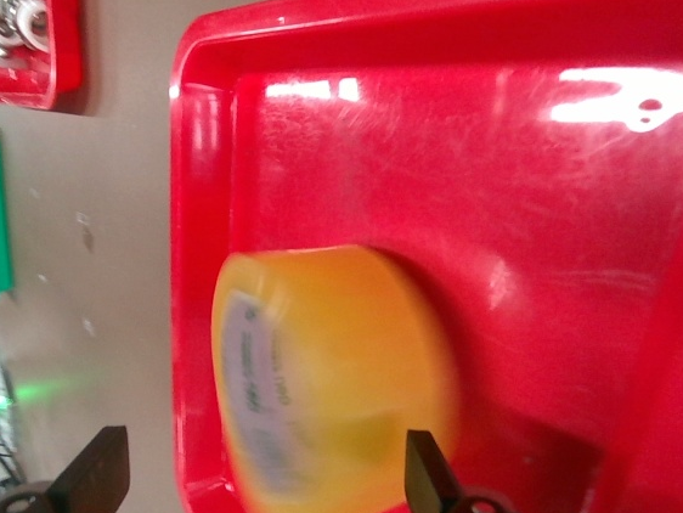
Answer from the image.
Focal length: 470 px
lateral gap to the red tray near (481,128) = 7.3 cm to the right
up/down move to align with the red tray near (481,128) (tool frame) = 10.8 cm up
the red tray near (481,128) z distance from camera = 16.2 cm
